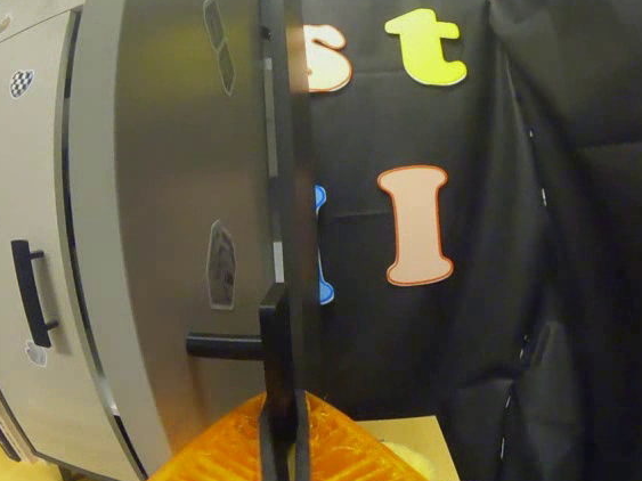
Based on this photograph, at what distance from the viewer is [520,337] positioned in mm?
819

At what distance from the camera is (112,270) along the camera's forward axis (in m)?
0.090

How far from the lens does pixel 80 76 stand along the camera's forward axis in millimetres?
81

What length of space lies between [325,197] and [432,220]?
255 millimetres

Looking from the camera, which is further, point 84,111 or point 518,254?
point 518,254

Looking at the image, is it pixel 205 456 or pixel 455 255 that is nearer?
pixel 205 456

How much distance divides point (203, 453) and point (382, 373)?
0.854m

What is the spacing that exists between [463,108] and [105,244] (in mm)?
900

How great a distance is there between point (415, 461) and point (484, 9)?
1.281 metres

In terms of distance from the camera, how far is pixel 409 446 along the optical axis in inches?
28.15

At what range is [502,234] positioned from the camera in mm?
821

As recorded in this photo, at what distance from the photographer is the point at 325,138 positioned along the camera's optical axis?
790mm

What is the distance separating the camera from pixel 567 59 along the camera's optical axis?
0.492 m

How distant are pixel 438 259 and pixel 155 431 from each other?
800 millimetres

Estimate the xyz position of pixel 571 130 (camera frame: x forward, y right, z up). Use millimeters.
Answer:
(547, 482, 233)

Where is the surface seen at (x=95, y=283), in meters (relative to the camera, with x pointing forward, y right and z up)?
(0.090, -0.065, -0.014)

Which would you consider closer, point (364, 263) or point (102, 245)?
point (102, 245)

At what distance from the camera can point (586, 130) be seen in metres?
0.497

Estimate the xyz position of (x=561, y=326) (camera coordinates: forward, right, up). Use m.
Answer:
(0.728, 0.590, -0.232)

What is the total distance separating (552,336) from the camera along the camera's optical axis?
751mm

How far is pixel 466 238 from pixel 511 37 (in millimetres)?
600
